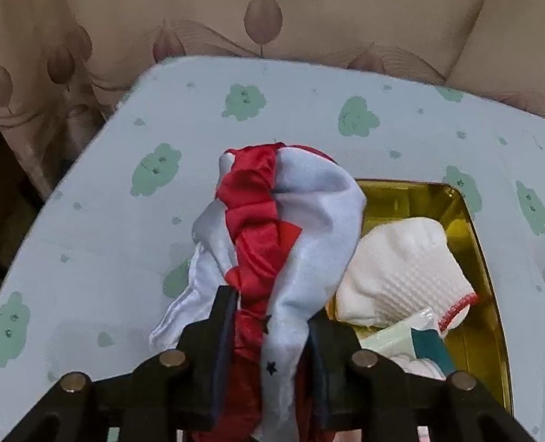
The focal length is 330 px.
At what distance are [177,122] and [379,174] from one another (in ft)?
0.69

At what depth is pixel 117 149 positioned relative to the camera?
0.31 m

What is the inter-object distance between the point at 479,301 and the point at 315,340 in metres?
0.15

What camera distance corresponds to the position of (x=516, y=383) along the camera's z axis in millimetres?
171

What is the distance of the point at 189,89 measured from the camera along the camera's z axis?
362mm

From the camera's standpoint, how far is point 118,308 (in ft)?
0.70

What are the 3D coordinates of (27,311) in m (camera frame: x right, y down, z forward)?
(-0.195, 0.075, 0.204)

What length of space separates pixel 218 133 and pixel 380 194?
6.87 inches

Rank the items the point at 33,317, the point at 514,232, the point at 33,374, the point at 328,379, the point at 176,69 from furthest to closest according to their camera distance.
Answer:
1. the point at 176,69
2. the point at 514,232
3. the point at 33,317
4. the point at 33,374
5. the point at 328,379

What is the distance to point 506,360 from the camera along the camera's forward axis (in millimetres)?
141

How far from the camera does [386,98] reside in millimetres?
349

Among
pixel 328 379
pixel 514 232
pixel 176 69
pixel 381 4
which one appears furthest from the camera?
pixel 176 69

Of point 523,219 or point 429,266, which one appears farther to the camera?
point 523,219

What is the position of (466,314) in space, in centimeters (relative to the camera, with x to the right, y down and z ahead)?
(11.7, 5.8, 17.0)

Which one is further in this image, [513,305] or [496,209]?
[496,209]

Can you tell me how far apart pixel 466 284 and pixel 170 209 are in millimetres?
226

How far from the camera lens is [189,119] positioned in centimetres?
33.1

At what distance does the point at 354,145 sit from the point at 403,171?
0.05m

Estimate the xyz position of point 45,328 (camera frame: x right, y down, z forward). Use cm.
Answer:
(-17.1, 8.4, 19.8)

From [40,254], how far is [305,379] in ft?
0.84

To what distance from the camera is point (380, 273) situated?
196 millimetres

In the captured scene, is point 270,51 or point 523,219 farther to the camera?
point 270,51

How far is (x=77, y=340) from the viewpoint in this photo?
0.644 ft
